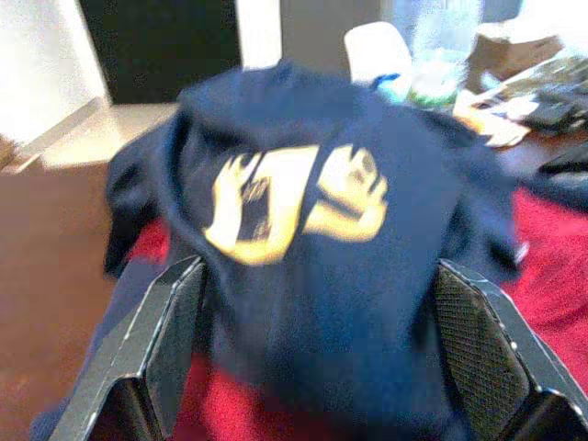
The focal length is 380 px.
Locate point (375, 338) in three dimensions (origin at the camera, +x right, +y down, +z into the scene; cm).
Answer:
(2.1, 3.0, 8.6)

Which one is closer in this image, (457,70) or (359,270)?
(359,270)

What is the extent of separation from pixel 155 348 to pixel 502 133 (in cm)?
64.9

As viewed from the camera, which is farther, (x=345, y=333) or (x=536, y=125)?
(x=536, y=125)

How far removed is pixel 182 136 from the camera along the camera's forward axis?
0.151m

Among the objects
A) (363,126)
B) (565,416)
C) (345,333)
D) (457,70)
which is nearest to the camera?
(565,416)

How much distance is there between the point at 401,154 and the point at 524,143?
56.4 cm

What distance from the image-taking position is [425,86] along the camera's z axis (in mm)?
500

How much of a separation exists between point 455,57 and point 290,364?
1.654 ft

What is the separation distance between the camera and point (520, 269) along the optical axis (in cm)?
12.6

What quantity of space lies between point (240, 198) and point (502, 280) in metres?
0.092

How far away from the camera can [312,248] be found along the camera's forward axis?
9.2 centimetres

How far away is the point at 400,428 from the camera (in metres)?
0.089

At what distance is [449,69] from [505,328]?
0.490 metres

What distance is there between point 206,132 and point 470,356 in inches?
4.47

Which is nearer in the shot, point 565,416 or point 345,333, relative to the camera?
point 565,416

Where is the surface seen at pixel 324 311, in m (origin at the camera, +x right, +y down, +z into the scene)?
(0.008, 0.023, 0.085)

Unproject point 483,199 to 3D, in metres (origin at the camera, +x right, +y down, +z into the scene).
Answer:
(0.074, -0.005, 0.138)

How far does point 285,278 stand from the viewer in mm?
94

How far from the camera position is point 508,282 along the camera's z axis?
0.407ft

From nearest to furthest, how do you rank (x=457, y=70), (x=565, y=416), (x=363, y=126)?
1. (x=565, y=416)
2. (x=363, y=126)
3. (x=457, y=70)

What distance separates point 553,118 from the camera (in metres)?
0.567

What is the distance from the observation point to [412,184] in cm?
11.3
